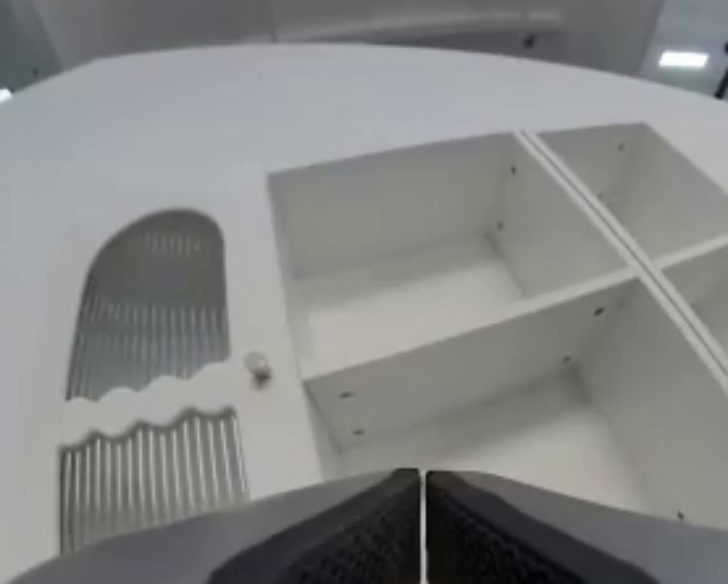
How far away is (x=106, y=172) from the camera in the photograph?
1.025 meters

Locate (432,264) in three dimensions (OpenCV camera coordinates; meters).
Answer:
(0.127, -0.052, 0.731)

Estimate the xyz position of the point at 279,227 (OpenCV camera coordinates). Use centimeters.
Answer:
(-11.7, -8.8, 54.4)

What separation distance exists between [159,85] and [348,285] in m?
1.316

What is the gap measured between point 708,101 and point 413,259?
5.258ft

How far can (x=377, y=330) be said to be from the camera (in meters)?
0.656

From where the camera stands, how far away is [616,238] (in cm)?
42.5

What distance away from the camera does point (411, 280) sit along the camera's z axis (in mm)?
711

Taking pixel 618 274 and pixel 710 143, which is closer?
pixel 618 274

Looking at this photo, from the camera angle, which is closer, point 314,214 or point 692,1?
point 314,214

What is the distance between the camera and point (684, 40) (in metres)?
3.687

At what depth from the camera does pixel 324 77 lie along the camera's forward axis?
1.302 metres

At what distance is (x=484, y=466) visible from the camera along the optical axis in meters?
0.510

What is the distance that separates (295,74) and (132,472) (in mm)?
1389

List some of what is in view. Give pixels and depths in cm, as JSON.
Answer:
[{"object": "door", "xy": [156, 372], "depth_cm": 36.6}]

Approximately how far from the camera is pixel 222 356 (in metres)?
0.369

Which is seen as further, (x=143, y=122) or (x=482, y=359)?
(x=143, y=122)

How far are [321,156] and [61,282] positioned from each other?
0.382m
